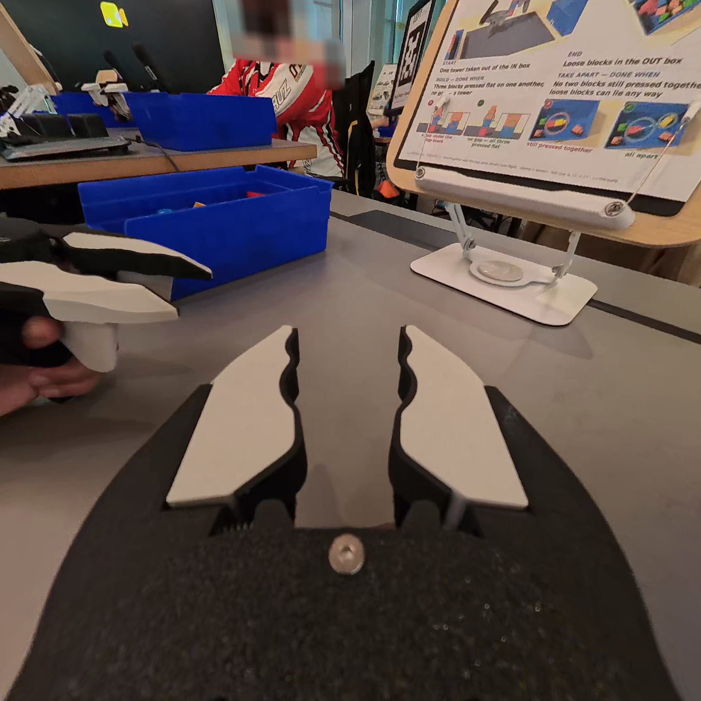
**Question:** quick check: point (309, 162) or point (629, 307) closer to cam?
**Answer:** point (629, 307)

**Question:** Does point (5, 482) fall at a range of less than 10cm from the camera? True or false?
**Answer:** false

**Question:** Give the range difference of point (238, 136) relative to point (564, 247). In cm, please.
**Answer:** -51.6

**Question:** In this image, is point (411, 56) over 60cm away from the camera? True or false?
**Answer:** true

